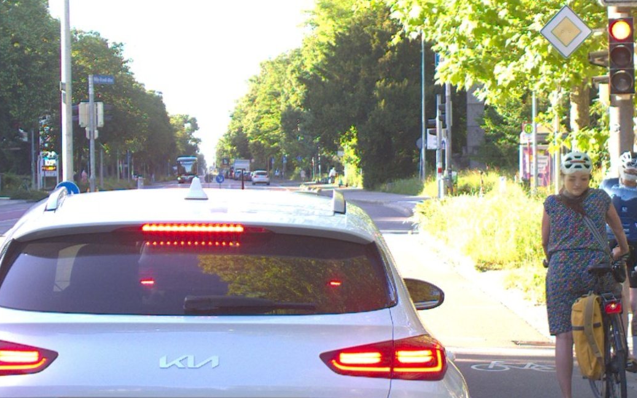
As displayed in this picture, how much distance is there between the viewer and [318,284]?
652 centimetres

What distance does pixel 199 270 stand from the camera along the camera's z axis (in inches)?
252

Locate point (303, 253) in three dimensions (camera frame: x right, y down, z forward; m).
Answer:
(-0.05, 0.17, 6.52)

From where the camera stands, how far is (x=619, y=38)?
22.9 metres

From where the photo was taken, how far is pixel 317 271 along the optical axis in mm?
6550

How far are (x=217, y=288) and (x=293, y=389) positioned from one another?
1.23ft

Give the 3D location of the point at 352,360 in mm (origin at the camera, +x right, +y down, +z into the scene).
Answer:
(100, 473, 6223)

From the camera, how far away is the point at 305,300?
248 inches

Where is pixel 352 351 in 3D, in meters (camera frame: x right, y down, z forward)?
(0.10, 0.45, 6.23)

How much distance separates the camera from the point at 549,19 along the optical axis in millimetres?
24595

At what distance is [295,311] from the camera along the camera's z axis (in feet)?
20.3

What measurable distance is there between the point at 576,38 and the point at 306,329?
1660 centimetres

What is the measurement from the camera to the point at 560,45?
2301cm

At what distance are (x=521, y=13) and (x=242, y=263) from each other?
694 inches

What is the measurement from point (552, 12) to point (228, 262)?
1842 cm

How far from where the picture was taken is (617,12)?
2419 cm

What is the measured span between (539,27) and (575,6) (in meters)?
2.02
